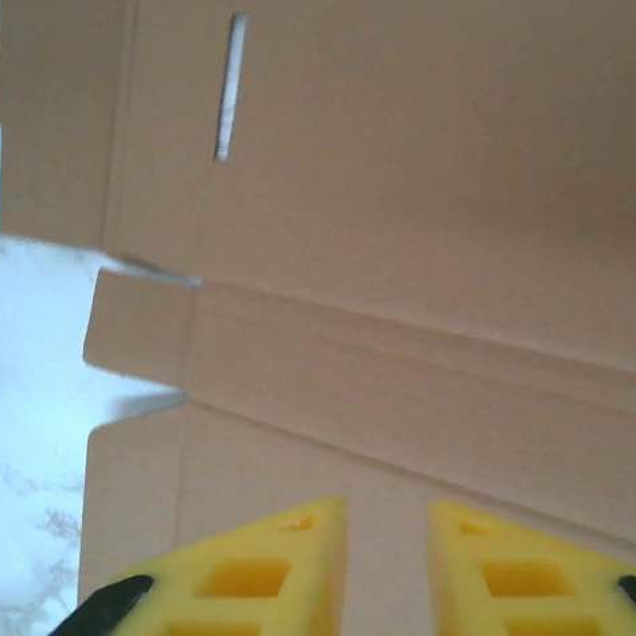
depth from camera for the narrow slit
Measure in inches. Format: JSON

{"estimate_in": 8.2}

sideways and vertical correction to aim the gripper at the narrow slit? Measure in inches. Format: JSON Count right and down as positive.

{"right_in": -2.4, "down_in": -3.7}

I'm trying to aim at the cardboard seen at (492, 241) — tell me the sideways and up/down shift. Measure in inches. Format: JSON Count right and down as positive.

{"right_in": 1.4, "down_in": -0.9}

